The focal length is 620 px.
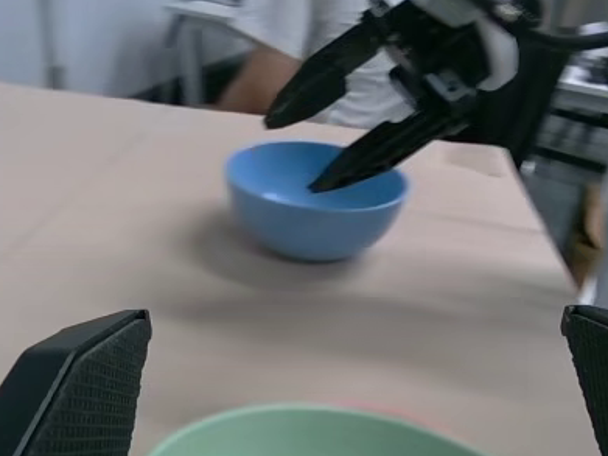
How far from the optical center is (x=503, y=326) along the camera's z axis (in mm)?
387

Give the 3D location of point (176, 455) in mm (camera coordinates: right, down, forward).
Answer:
(-43, 77, 202)

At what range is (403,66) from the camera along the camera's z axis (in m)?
0.32

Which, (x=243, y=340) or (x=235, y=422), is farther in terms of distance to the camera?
(x=243, y=340)

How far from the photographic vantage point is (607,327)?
9.0 centimetres

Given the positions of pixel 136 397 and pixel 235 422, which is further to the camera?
pixel 235 422

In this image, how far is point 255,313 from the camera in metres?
0.37

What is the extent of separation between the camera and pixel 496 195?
1.970 feet

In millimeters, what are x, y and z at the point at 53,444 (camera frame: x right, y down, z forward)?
(-27, 23, 64)

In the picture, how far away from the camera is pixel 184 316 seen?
35.9 centimetres

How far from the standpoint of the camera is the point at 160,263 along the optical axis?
411mm

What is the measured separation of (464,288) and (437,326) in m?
0.06

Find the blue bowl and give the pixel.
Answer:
(316, 199)

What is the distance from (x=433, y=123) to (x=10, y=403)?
10.62 inches

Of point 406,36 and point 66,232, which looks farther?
point 66,232

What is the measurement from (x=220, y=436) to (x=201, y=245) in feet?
0.77

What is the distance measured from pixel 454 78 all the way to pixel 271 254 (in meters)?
0.19

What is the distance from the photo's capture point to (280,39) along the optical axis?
1104mm
